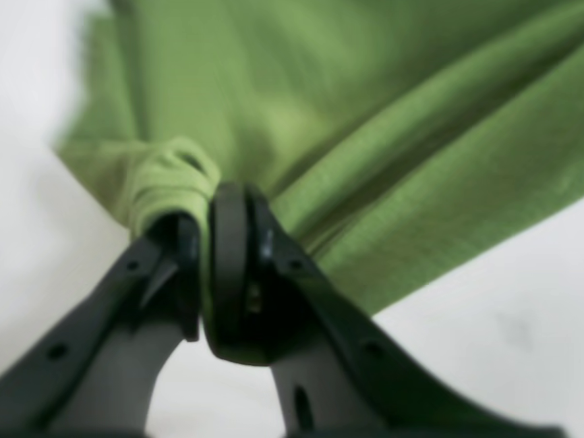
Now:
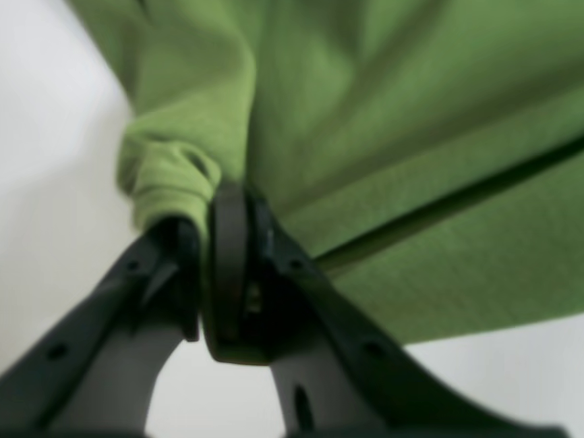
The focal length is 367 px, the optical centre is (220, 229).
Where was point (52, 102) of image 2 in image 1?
[40, 231]
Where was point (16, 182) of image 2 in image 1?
[26, 307]
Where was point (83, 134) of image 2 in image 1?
[72, 253]
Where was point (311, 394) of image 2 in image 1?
on the gripper
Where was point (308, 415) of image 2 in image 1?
on the gripper
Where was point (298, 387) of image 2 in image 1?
on the gripper
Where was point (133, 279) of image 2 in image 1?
on the gripper
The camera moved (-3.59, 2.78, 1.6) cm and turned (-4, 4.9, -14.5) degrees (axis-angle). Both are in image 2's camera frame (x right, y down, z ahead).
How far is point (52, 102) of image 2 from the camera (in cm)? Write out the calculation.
In image 1: (40, 231)
Lens distortion: small
Without the rotation = (40, 231) rotated by (4, -4.9, 14.5) degrees = (7, 153)
Shift in y = 153 - 102 = 51 px
Pixels from centre = 153 - 229 = -76 px
Depth = (focal length * move down - pixels from centre * move ahead) / shift = (367 * 2.78 - (-76) * 1.6) / 51 = (1020.26 - (-121.6)) / 51 = 1141.86 / 51 = 22.4 cm
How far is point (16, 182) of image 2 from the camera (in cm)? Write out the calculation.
In image 1: (26, 307)
Lens distortion: small
Without the rotation = (26, 307) rotated by (4, -4.9, 14.5) degrees = (-25, 227)
Shift in y = 227 - 182 = 45 px
Pixels from centre = 227 - 229 = -2 px
Depth = (focal length * move down - pixels from centre * move ahead) / shift = (367 * 2.78 - (-2) * 1.6) / 45 = (1020.26 - (-3.2)) / 45 = 1023.46 / 45 = 22.7 cm
